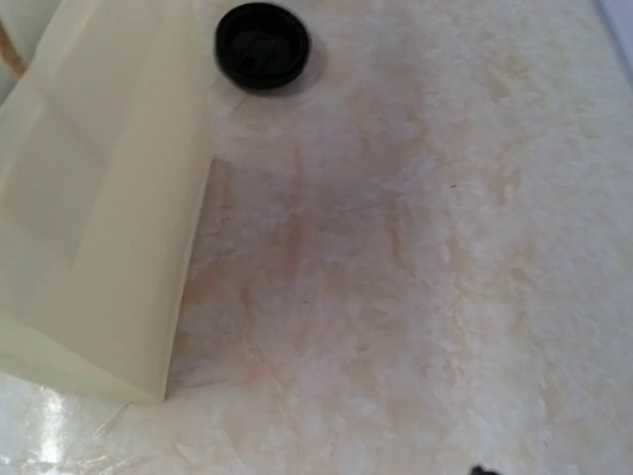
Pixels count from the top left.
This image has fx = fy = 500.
(1) What distance separates the surface at (372, 25) from the camera in centimeters?
Solution: 52.2
(2) From the camera's point of view, is the surface at (578, 82) or the surface at (550, 332) farther away?
Solution: surface at (578, 82)
(3) Estimate, in the real 3D scene, the distance from the surface at (475, 377) to the surface at (219, 395). Report lengths in centimeters.
Solution: 19.6
(4) Estimate the camera's range to the surface at (3, 448). Report lengths in centimeters.
Solution: 31.8
(5) Give the depth of the surface at (446, 261) relative to the camera. Report lengths in centimeters.
Solution: 41.4
(6) What distance separates the surface at (372, 25) from the surface at (550, 332) in centimeters?
Solution: 36.1
